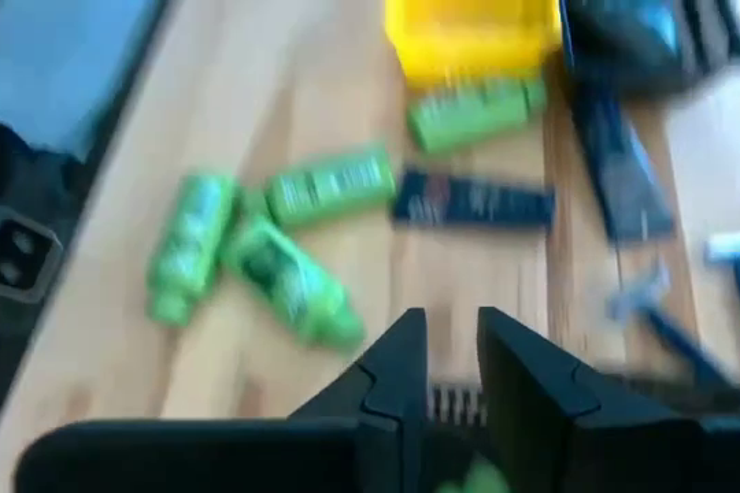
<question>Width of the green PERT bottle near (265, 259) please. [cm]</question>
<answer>3.5 centimeters</answer>
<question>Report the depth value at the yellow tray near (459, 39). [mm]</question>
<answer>284 millimeters</answer>
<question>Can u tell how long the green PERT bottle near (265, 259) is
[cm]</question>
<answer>9.9 centimeters</answer>
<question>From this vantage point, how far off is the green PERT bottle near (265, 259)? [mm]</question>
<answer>260 millimeters</answer>
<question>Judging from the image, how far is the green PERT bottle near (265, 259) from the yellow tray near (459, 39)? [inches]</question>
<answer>7.3 inches</answer>
